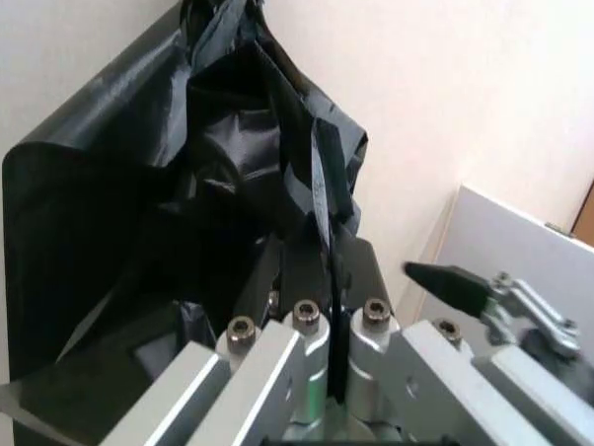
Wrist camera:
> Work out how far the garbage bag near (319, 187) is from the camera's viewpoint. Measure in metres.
0.127
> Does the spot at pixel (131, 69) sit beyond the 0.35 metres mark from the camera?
no
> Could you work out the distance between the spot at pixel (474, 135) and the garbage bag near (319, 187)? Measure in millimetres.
685
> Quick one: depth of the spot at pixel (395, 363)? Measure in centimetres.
7.9
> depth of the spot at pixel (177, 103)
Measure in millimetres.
234
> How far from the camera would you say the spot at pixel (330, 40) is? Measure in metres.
0.403
